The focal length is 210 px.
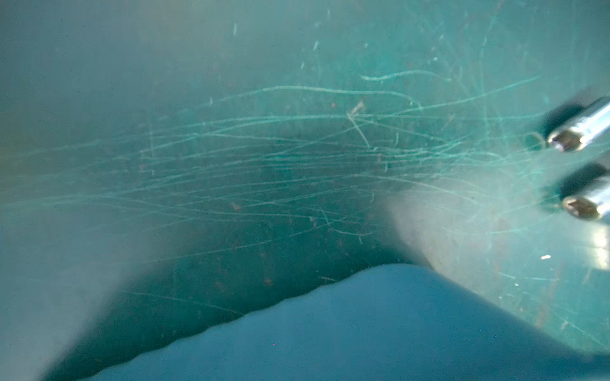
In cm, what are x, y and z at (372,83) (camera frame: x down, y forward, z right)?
(-3.9, 7.8, 2.6)

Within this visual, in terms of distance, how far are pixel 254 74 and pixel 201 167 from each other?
3.6cm

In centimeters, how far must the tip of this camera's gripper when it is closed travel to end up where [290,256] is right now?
2.9

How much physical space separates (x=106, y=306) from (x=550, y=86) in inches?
7.69

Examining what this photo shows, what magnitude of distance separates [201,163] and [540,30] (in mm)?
133

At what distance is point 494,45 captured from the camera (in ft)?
0.257

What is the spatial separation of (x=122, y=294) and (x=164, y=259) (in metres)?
0.023

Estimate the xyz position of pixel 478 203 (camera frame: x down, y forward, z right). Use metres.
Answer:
(0.001, 0.092, 0.076)

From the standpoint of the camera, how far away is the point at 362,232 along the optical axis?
90 mm

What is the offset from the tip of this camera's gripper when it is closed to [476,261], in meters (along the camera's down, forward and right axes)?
(-0.023, 0.003, 0.081)

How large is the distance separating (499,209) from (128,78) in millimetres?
152

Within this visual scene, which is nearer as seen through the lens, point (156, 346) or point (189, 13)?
point (189, 13)

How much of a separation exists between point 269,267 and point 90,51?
0.300 ft

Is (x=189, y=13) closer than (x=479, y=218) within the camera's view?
Yes

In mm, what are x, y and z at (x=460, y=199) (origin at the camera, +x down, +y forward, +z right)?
(0, 91, 68)

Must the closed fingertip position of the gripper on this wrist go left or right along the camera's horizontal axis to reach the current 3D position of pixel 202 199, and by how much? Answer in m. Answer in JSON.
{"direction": "left", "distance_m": 0.038}

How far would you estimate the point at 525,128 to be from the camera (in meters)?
0.086

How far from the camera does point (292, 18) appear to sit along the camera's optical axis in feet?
0.232

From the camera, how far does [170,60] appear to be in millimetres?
70

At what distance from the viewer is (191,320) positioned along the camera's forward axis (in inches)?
3.60

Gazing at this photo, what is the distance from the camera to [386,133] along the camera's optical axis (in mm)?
82

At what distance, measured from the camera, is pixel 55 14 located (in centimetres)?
6.5

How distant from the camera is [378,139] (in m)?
0.082
